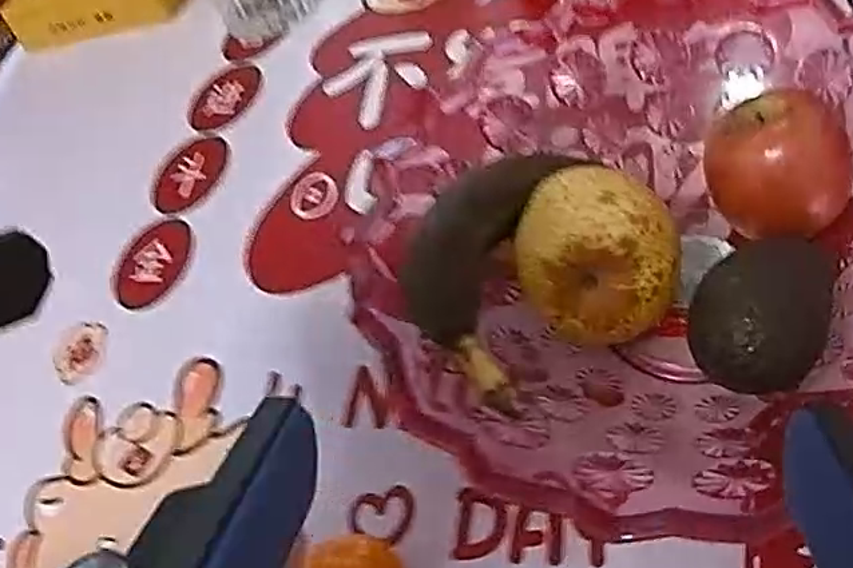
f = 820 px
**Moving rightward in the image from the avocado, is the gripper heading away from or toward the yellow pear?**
Away from.

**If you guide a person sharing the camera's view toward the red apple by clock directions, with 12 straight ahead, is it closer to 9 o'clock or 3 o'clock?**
3 o'clock.

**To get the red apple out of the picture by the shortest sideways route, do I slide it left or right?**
Right.

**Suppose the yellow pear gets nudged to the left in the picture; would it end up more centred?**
Yes.

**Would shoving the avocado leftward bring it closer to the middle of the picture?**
Yes.

